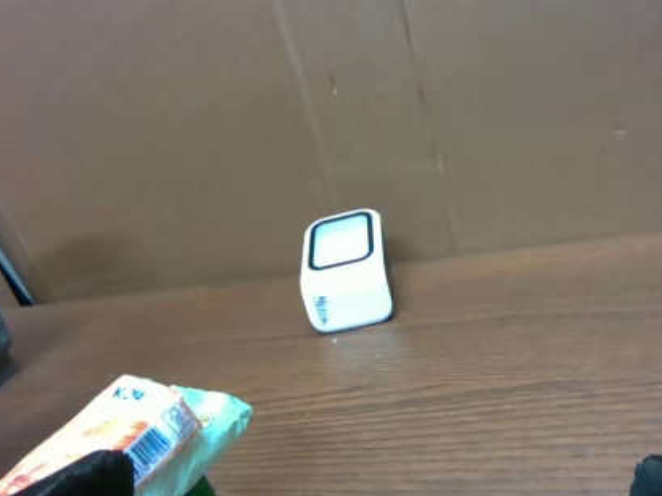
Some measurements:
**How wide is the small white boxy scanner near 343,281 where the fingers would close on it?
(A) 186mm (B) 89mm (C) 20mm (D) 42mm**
B

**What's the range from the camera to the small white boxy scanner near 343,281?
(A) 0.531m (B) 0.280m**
A

